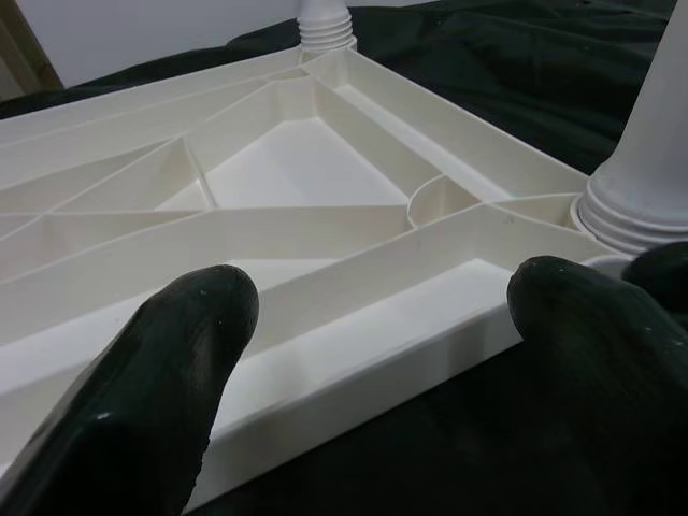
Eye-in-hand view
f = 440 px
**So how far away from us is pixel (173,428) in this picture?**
It's 0.062 m away.

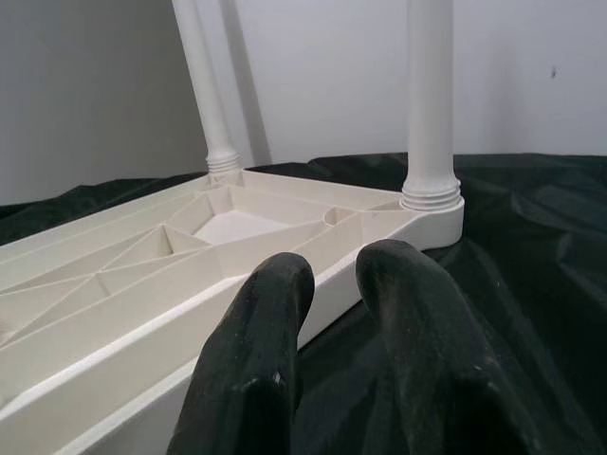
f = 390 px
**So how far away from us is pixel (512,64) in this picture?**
It's 0.407 m away.

